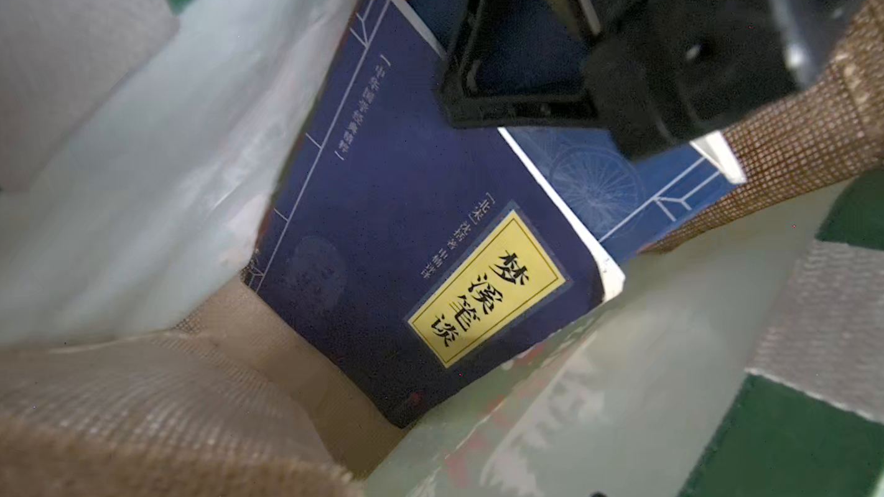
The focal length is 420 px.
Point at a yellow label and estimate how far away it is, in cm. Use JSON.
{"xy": [506, 275], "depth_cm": 18.0}
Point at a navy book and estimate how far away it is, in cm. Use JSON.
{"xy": [427, 260], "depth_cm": 19.2}
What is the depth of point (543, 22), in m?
0.120
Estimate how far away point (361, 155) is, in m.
0.179
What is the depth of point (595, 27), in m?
0.084
